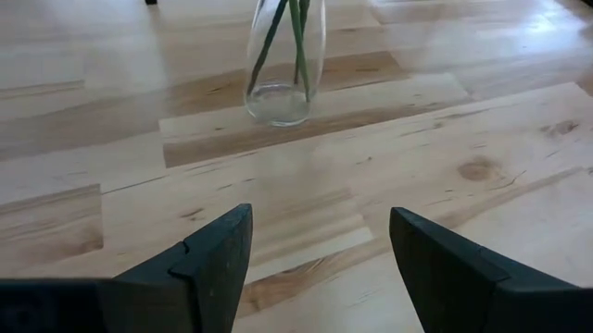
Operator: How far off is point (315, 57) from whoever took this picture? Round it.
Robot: Estimated at 21 centimeters.
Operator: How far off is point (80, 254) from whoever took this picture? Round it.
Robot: Estimated at 16 centimeters.
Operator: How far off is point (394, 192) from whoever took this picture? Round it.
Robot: Estimated at 21 centimeters.
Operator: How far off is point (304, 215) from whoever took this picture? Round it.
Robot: Estimated at 19 centimeters.
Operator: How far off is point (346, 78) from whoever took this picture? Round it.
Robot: Estimated at 28 centimeters.
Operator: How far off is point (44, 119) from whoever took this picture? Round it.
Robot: Estimated at 20 centimeters.
